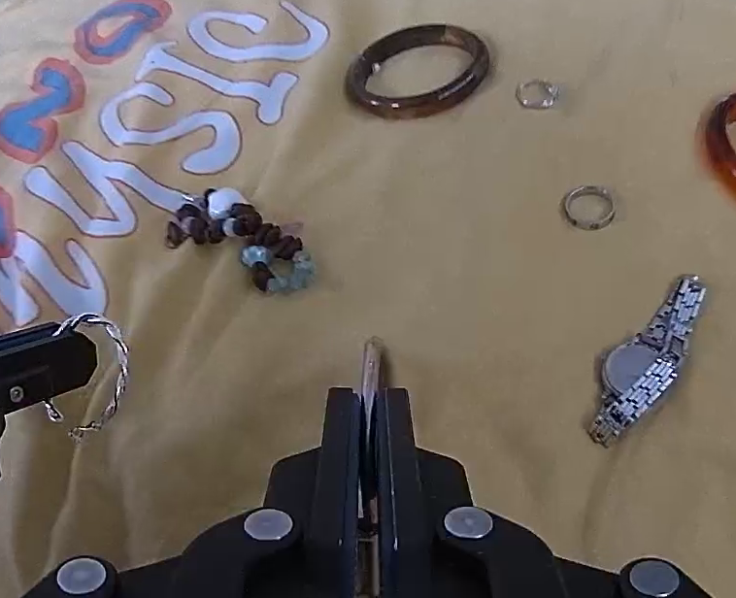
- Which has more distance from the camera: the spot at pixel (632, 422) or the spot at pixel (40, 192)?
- the spot at pixel (40, 192)
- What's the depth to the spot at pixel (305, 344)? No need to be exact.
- approximately 22 cm
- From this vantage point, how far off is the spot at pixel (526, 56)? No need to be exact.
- approximately 28 cm
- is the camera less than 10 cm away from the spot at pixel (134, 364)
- no
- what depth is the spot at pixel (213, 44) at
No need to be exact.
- approximately 35 cm
